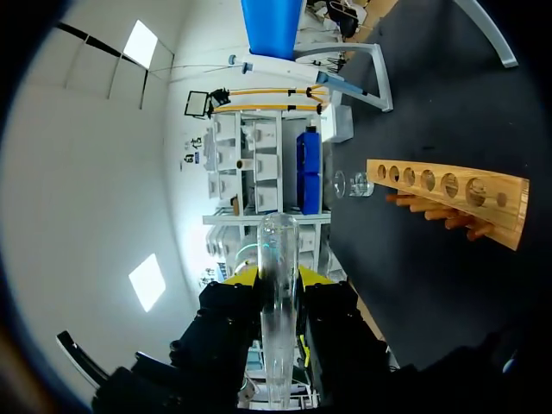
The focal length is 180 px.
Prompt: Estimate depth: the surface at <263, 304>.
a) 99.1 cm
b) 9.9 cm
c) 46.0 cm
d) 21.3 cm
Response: b

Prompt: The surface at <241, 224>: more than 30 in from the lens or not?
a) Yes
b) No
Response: a

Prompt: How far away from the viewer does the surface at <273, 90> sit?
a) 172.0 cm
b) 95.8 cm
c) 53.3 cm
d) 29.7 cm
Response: a

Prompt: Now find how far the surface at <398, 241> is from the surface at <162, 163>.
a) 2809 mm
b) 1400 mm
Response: a

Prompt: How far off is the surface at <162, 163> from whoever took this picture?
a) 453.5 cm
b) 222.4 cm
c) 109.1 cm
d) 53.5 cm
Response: b

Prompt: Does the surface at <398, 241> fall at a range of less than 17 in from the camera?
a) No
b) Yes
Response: b

